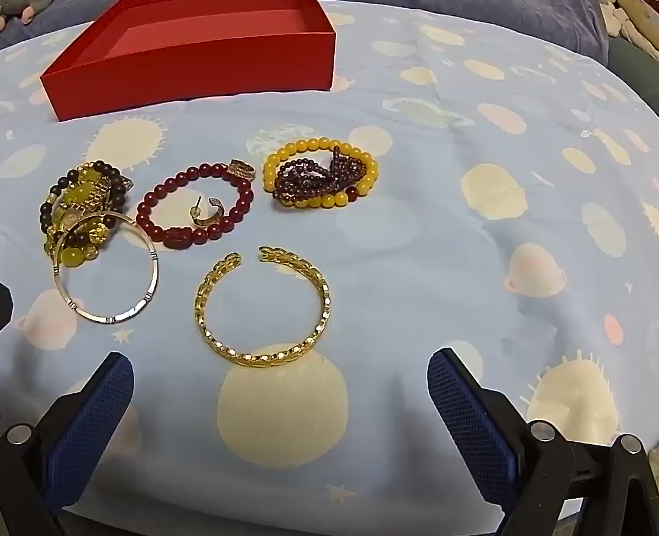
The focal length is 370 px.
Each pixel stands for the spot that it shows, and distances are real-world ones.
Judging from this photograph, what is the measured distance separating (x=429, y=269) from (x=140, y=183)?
0.174m

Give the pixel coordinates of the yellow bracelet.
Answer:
(320, 176)

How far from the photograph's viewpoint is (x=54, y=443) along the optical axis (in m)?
0.057

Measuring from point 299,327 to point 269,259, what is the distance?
0.125 feet

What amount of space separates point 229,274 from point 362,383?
0.079 m

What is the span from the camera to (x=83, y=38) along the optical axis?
0.819ft

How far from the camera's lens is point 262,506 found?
113 mm

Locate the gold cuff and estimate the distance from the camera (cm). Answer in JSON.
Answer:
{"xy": [264, 347], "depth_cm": 15.1}

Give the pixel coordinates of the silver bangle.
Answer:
(107, 309)

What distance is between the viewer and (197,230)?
17.6cm

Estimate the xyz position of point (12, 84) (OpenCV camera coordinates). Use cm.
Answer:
(-39.4, -23.5, 28.9)

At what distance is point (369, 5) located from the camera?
435mm

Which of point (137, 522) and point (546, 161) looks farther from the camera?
point (546, 161)

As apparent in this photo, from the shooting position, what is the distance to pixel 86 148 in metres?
0.215

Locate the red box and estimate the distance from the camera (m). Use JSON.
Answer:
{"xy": [196, 54], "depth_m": 0.221}

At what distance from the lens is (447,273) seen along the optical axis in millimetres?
179

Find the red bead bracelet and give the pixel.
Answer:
[194, 206]

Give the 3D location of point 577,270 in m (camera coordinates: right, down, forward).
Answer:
(0.152, 0.003, 0.186)

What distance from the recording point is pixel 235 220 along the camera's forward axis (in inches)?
7.31

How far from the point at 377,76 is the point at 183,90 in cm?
16.7

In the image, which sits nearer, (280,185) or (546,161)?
(280,185)

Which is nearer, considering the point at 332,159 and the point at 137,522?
the point at 137,522

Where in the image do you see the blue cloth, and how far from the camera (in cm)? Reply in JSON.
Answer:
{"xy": [485, 270], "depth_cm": 18.1}
